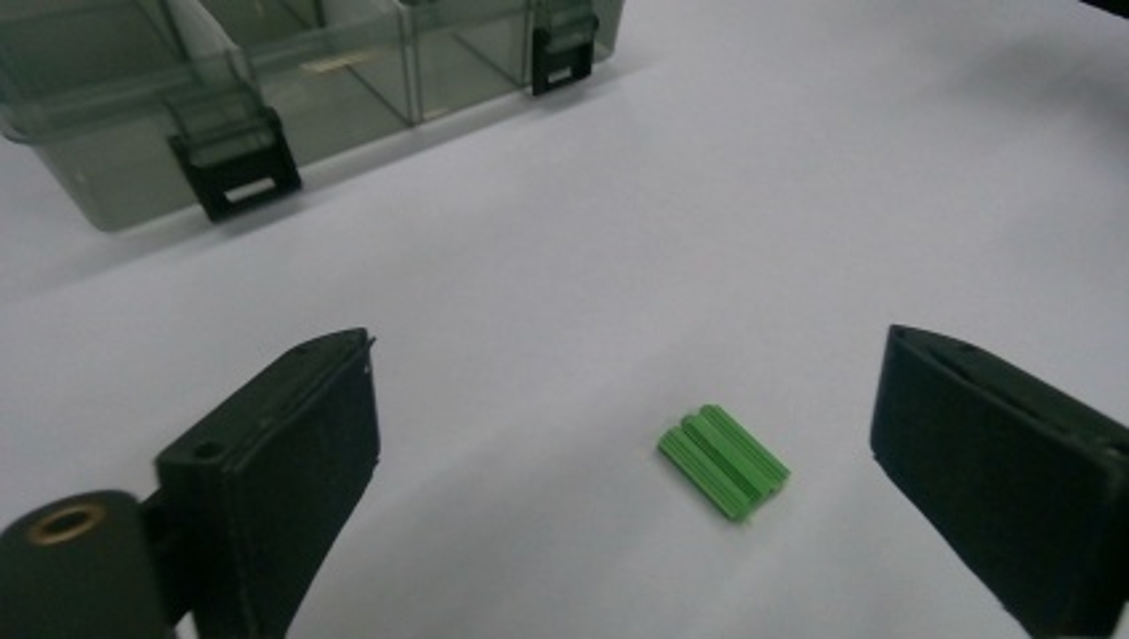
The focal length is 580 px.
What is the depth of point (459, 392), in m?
0.14
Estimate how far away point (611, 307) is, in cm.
16.7
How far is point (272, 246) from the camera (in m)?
0.16
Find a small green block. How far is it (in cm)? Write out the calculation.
Pixel: (730, 467)
Edges: (685, 421), (762, 498)
Apparent span = √((762 − 685)² + (498 − 421)²) = 109 px
Real span ≈ 2.5 cm
Distance = focal length × real span ÷ apparent span = 580 × 2.5 ÷ 109 = 13.3 cm
